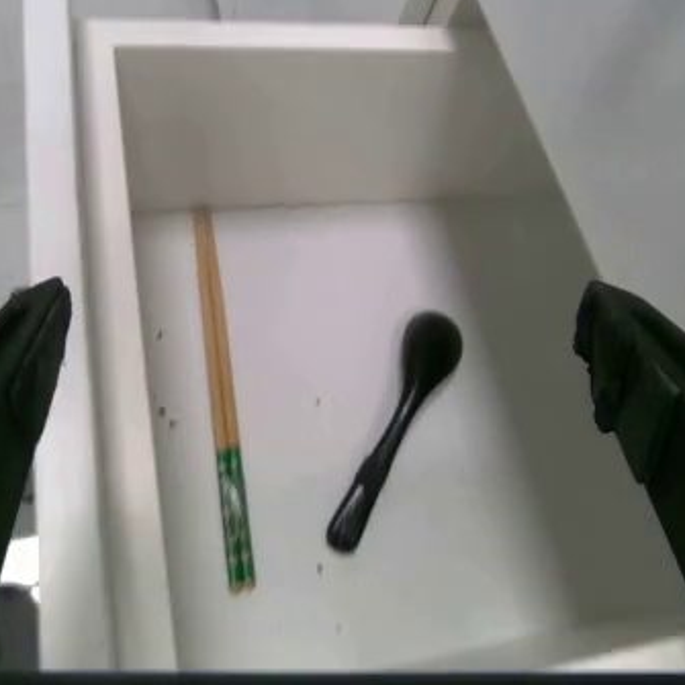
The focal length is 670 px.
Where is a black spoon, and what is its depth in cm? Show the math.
Location: (432, 338)
Edge pixels: (350, 551), (444, 315)
Span in pixels = √((444 - 350)² + (551 - 315)²) = 254 px
Actual span ≈ 14.7 cm
Depth = focal length · actual span / span in pixels = 670 · 14.7 / 254 = 38.8 cm
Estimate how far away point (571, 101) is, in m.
0.243
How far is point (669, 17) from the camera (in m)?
0.199
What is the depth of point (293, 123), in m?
0.377
